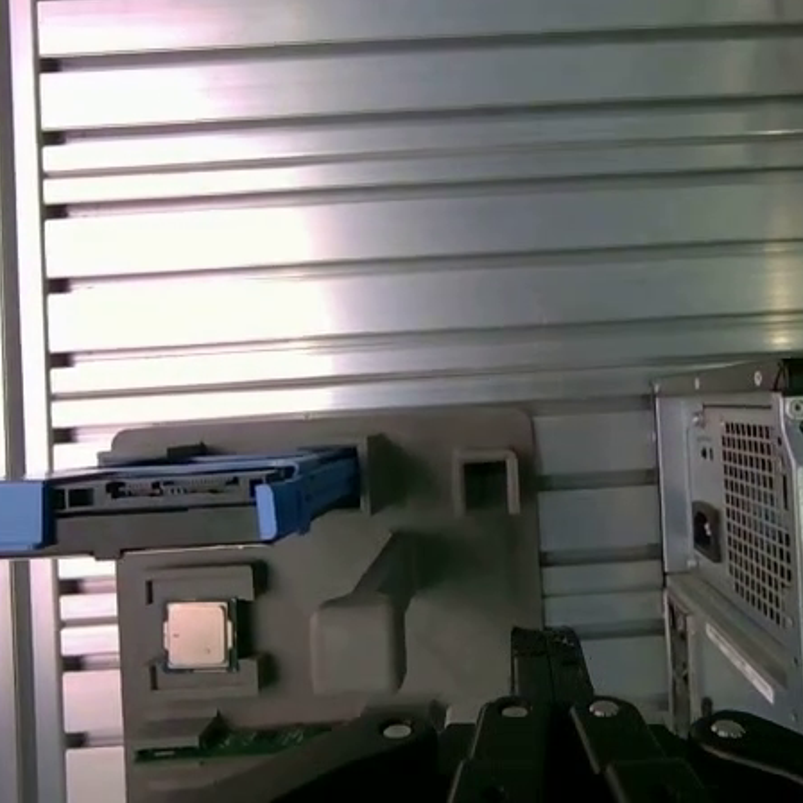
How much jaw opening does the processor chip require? 3.4 cm
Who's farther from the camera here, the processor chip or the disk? the processor chip
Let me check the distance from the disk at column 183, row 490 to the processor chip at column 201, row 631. 16.5 cm
